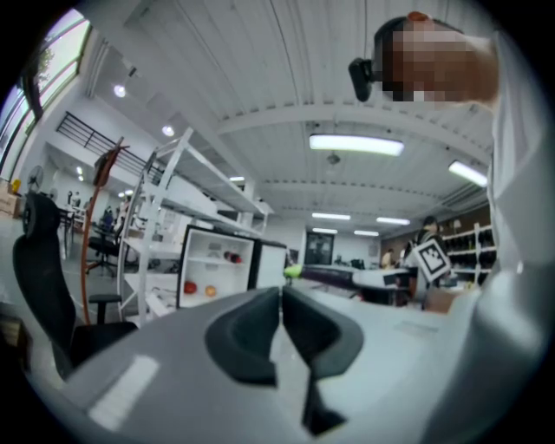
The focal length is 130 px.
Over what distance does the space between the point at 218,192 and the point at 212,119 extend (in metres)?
1.111

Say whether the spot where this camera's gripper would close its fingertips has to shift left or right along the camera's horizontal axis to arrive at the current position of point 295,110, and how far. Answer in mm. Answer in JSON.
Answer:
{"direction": "right", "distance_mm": 190}

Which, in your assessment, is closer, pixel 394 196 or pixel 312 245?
pixel 394 196

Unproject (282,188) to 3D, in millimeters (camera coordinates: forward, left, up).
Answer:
(3271, -87, 858)

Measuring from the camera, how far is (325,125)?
1.490 meters

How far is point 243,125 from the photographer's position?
1486 mm

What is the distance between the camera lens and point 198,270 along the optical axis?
29.92 inches

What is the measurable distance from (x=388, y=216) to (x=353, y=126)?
13.236 ft

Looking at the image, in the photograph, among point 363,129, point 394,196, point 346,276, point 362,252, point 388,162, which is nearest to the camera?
point 346,276

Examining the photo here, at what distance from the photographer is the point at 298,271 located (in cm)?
23.8

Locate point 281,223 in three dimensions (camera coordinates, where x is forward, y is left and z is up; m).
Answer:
(5.762, -0.113, -0.052)

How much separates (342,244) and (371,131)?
5.120 meters

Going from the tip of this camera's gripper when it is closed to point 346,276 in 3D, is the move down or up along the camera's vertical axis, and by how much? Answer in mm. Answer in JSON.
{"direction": "down", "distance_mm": 48}

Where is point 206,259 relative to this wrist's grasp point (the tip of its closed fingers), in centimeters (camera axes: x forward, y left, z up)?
(59.3, 43.5, -17.0)

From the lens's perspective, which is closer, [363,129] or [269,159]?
[363,129]

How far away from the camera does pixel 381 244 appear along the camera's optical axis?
5343 millimetres

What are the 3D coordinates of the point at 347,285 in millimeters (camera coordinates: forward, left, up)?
(209, -125, -116)

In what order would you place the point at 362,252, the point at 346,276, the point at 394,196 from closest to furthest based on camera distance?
the point at 346,276
the point at 394,196
the point at 362,252

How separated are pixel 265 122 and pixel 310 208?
11.734 ft

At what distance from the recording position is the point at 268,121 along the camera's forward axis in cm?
138.8

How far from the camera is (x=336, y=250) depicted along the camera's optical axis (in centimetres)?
564.6

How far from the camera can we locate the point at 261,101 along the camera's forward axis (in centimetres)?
127.2

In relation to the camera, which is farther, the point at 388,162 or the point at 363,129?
the point at 388,162

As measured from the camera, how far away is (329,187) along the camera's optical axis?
9.792 feet

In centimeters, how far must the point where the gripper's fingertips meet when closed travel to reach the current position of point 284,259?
99.6

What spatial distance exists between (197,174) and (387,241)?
7357 mm

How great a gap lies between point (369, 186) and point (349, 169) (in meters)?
0.858
